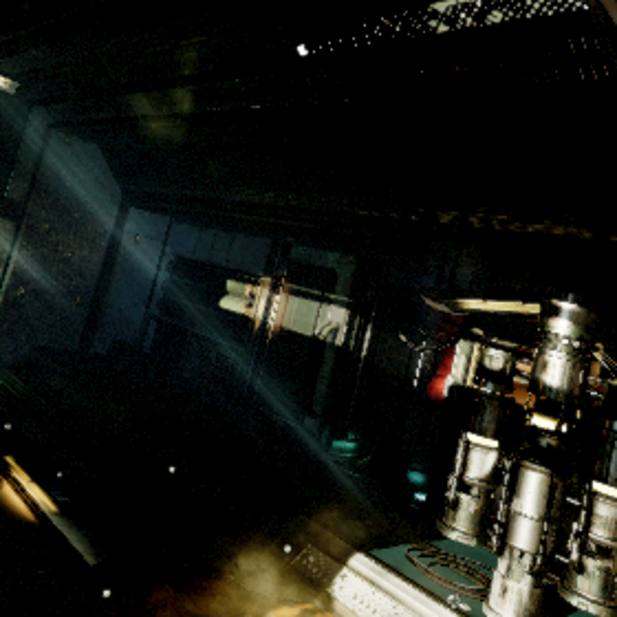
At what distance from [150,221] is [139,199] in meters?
0.96

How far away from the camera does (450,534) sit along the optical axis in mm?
6052

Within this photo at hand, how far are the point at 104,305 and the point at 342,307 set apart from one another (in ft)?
17.5

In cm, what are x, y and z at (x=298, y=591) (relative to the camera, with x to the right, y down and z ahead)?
(-10, 224, 631)

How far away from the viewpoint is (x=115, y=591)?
5.38 m

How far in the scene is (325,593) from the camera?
20.3ft

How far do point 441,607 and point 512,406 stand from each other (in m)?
1.58

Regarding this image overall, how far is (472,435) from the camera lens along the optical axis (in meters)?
6.12

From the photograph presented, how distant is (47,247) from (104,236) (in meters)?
1.05

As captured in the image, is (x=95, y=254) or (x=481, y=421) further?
(x=95, y=254)

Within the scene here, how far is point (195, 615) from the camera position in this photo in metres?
5.24

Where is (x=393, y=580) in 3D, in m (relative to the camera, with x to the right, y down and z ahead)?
(0.66, 2.07, 6.07)

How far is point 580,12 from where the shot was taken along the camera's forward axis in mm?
3988

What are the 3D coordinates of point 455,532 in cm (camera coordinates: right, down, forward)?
(115, 170, 603)

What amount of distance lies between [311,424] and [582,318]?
15.8 ft

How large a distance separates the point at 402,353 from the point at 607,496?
5.11m

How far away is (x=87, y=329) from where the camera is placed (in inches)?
503

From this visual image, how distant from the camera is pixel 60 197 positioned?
11.9 m

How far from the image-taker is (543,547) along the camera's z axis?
18.3 ft
